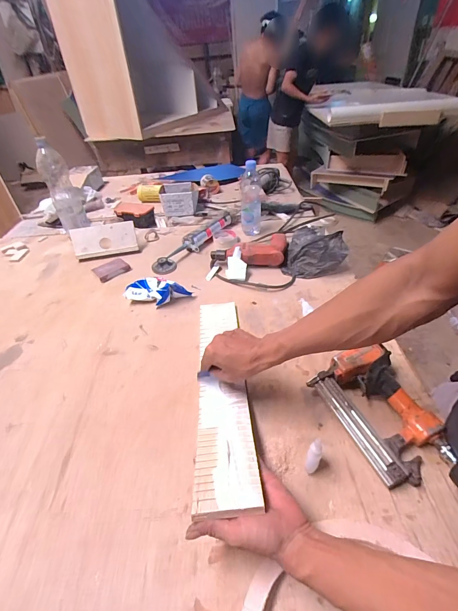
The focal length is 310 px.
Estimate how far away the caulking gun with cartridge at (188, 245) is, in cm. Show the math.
Endpoints: (154, 273), (228, 213)
True span: about 31.3 cm
Apparent span = sqrt((228 - 154)^2 + (273 - 213)^2) = 95 px
Depth = focal length * true span / apparent span = 310 * 31.3 / 95 = 102.1 cm
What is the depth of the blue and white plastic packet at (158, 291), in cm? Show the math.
Endpoints: (129, 284), (192, 297)
True span: about 17.4 cm
Apparent span = sqrt((192 - 129)^2 + (297 - 284)^2) = 64 px
Depth = focal length * true span / apparent span = 310 * 17.4 / 64 = 84.3 cm
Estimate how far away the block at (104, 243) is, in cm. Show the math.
Endpoints: (71, 244), (136, 234)
True span: about 21.3 cm
Apparent span = sqrt((136 - 71)^2 + (244 - 234)^2) = 66 px
Depth = focal length * true span / apparent span = 310 * 21.3 / 66 = 100.0 cm
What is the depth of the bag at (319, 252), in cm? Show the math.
Endpoints: (286, 252), (348, 252)
True span: about 18.3 cm
Apparent span = 348 - 286 = 62 px
Depth = focal length * true span / apparent span = 310 * 18.3 / 62 = 91.5 cm
